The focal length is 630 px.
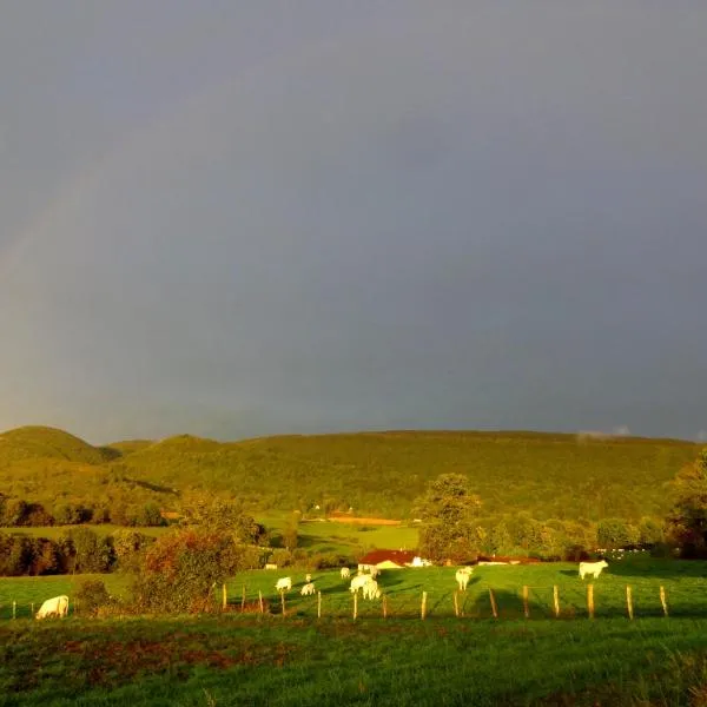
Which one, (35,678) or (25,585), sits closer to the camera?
(35,678)

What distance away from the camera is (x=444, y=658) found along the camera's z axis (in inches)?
671

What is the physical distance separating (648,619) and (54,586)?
58927 millimetres

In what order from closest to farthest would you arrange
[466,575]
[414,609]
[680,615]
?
[680,615]
[414,609]
[466,575]

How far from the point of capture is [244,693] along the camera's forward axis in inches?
538

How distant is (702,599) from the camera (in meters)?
39.6

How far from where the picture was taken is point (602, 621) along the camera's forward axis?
26.1 meters

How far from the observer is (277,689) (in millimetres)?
13875

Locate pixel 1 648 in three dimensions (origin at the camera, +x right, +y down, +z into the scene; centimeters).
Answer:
(-1162, 975, 2080)

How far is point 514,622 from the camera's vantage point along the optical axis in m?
27.1

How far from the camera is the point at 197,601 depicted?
38344 millimetres

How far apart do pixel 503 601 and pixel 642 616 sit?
1444 cm

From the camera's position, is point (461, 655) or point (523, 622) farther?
point (523, 622)

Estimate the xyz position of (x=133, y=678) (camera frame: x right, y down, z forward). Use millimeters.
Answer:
(-5615, 8294, 16078)

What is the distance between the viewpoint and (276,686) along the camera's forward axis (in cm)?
1430

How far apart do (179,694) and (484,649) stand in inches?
347

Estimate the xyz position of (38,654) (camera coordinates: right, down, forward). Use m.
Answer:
(-9.98, 9.53, 19.92)

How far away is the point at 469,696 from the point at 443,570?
198 feet

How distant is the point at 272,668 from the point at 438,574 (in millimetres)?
51111

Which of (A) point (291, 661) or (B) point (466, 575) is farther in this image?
(B) point (466, 575)

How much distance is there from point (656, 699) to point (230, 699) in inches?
336

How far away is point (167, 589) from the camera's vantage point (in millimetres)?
38312

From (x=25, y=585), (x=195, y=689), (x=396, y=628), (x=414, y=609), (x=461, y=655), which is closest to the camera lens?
(x=195, y=689)
